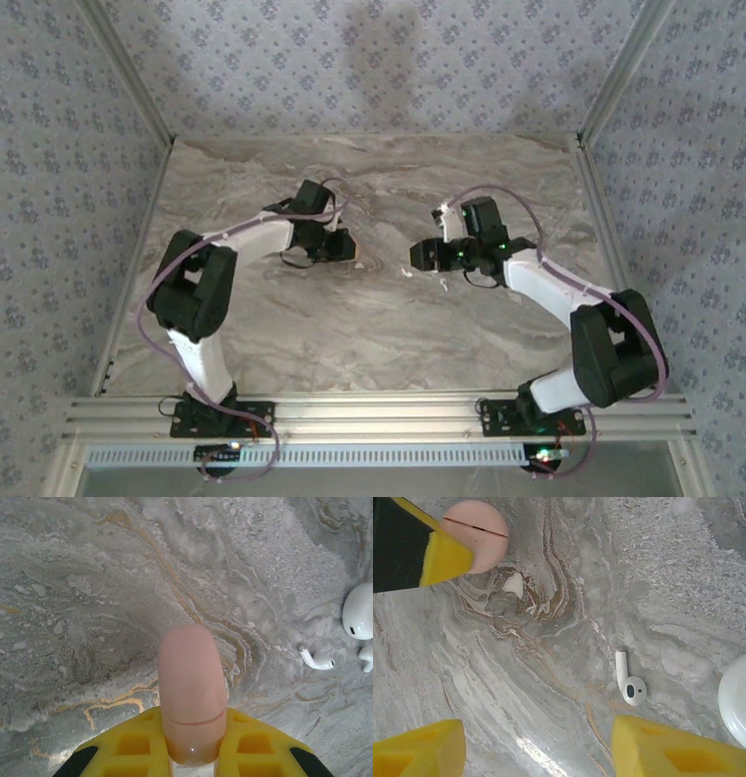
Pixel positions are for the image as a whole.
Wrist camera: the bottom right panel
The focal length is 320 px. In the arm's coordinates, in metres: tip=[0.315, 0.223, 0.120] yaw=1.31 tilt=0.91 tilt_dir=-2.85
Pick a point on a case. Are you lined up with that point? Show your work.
Case: at (478, 535)
Going straight down, the gripper lands at: (642, 718)
Error right in the image ~ -0.080 m
Error up in the image ~ 0.118 m
Image right, in the arm's axes = (cos(yaw), sin(yaw)) = (cos(1.31), sin(1.31)) = (0.258, 0.966)
Image up, in the arm's axes = (-sin(yaw), cos(yaw)) = (-0.966, 0.258)
Move = error right * image right + error up * image up = -0.080 * (0.258, 0.966) + 0.118 * (-0.966, 0.258) = (-0.135, -0.047) m
Target = tip + move = (0.315, 0.223) + (-0.135, -0.047) = (0.180, 0.176) m
Distance to move = sqrt((-0.135)**2 + (-0.047)**2) = 0.143 m
Lined up (within 0.02 m)? 0.143 >= 0.02, so no
